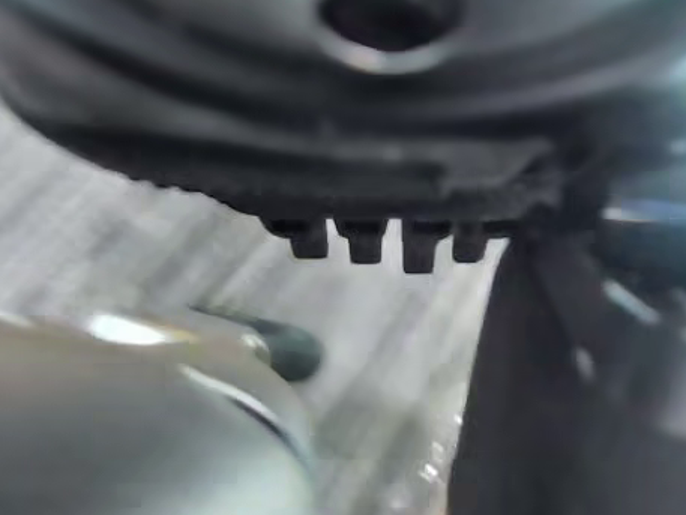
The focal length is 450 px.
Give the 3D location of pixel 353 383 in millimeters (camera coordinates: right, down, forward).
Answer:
(16, 185, 653)

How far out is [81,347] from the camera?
0.146 metres

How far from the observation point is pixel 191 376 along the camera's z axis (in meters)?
0.186

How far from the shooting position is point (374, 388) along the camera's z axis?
66.2 cm

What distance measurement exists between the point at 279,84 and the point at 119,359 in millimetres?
129

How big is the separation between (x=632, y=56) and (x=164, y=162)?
0.056m

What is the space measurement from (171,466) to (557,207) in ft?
0.387

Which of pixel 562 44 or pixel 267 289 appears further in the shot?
pixel 267 289

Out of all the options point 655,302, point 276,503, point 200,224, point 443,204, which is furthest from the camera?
point 200,224

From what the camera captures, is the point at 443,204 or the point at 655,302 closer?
the point at 655,302

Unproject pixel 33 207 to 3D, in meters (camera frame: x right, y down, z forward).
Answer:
(-0.359, -0.058, 0.578)

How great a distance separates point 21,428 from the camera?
105 millimetres

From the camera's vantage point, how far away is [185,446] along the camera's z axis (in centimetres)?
13.3

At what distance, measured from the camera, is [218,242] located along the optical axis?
0.616 m

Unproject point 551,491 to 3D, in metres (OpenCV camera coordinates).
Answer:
(0.028, 0.032, 0.057)

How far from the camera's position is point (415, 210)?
6.6 centimetres

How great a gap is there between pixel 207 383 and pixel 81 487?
0.093 meters

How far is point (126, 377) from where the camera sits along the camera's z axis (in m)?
0.143

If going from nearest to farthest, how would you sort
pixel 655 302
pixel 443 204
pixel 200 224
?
pixel 655 302 < pixel 443 204 < pixel 200 224

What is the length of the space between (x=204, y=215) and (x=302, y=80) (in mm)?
591

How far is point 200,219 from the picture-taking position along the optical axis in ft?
2.005
